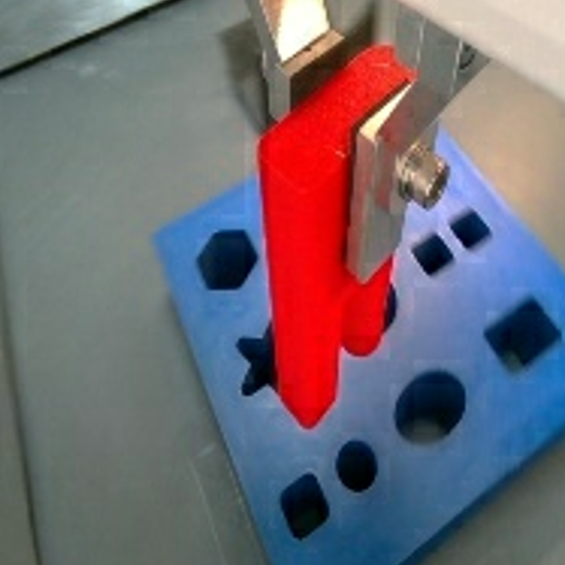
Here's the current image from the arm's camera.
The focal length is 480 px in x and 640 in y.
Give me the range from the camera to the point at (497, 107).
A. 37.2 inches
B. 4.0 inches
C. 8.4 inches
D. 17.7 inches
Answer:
D
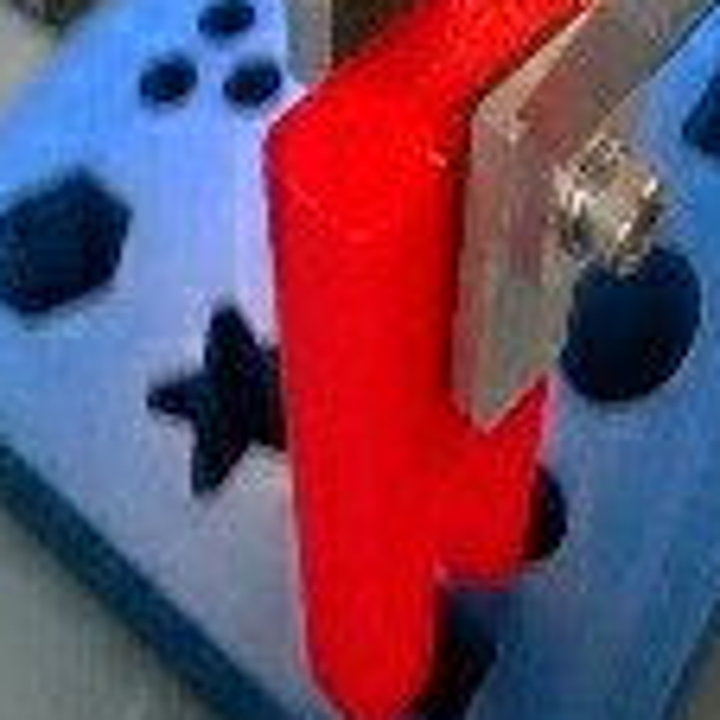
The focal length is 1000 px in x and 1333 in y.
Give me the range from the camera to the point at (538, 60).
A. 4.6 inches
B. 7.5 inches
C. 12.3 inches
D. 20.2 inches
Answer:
A
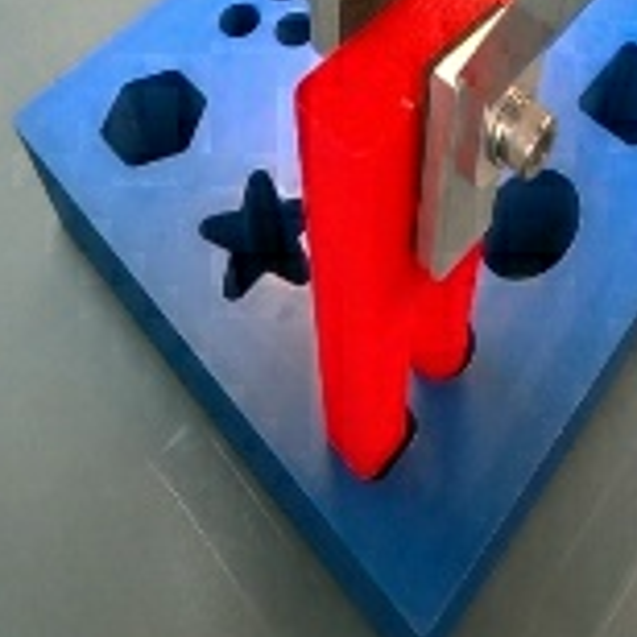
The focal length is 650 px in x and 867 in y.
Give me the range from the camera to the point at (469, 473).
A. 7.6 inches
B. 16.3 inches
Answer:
A
